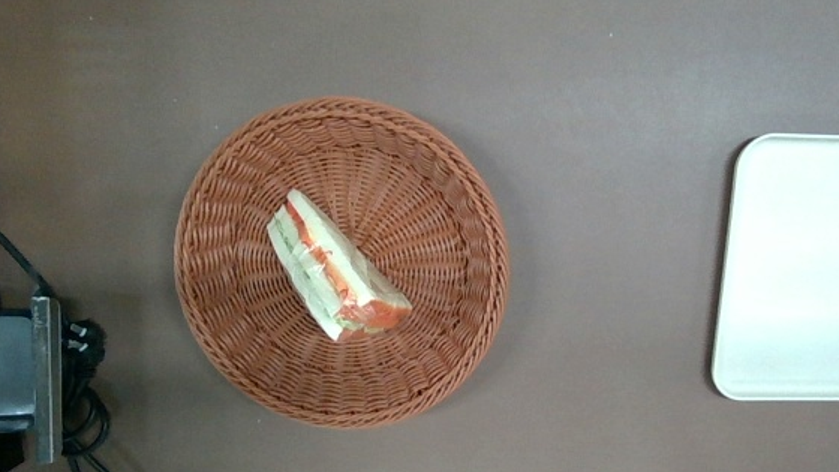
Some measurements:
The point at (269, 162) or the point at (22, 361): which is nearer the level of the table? the point at (269, 162)
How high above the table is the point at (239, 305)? 2.2 centimeters
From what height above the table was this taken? 56.6 centimeters
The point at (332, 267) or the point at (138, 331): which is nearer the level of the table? the point at (138, 331)
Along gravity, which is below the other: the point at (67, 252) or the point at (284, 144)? the point at (67, 252)
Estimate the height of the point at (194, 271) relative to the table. 4.5 centimeters
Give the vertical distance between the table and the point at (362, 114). 5.3 centimeters
